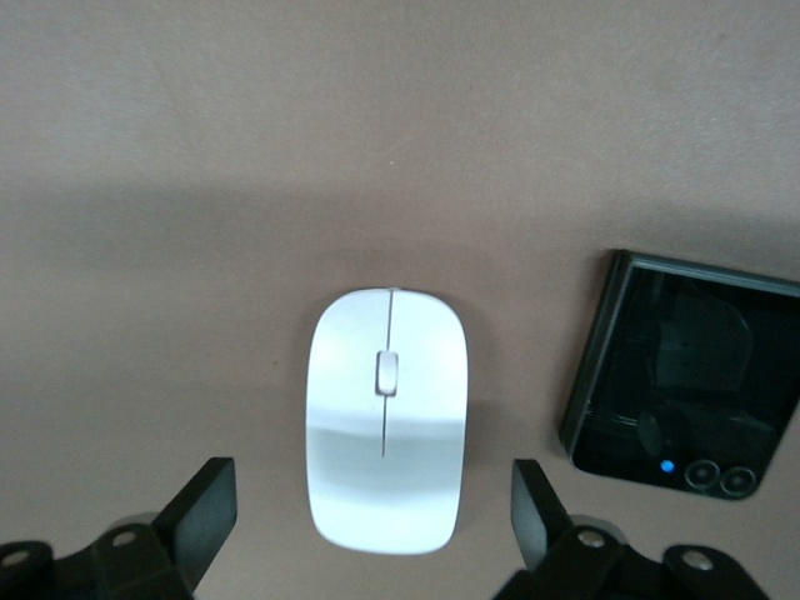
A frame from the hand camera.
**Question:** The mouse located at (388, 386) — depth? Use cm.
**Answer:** 16.0 centimeters.

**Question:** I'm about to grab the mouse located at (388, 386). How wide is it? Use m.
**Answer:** 0.055 meters.

